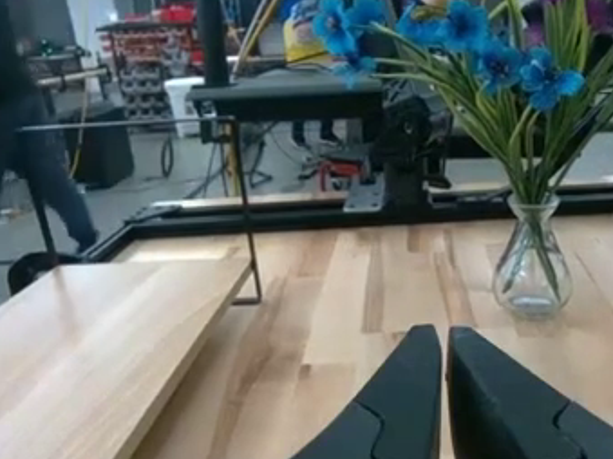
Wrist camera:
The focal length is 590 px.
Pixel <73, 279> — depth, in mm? It's roughly 650mm from the lens.
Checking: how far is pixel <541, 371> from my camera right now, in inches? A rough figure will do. The camera is 18in from pixel <541, 371>.
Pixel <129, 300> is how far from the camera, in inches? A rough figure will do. 23in.
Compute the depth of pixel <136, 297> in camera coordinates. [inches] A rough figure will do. About 23in.
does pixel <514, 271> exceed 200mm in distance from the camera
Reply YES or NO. YES
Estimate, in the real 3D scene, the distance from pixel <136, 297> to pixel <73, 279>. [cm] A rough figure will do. It comes to 10cm.
